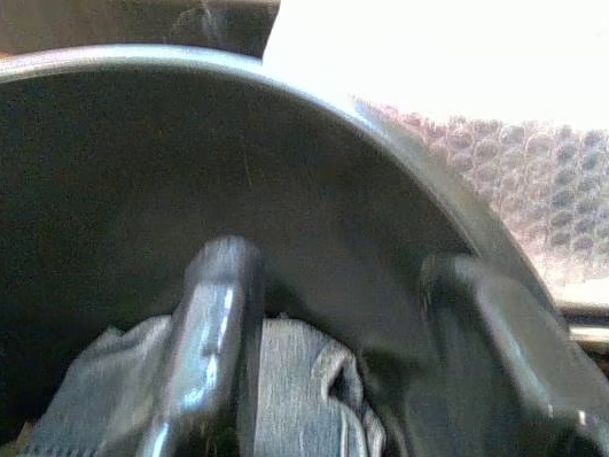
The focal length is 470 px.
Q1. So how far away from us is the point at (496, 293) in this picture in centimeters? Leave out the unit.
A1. 7.3

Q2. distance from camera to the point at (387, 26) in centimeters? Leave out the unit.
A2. 15.9

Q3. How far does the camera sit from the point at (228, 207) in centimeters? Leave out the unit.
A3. 21.6

